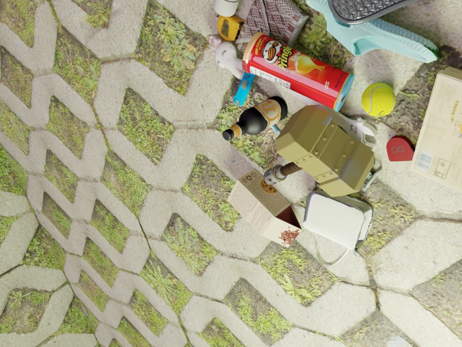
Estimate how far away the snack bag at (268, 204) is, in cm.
125.1
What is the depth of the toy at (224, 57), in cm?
110.4
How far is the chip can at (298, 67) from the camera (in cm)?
95.5
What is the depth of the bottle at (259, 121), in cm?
105.3
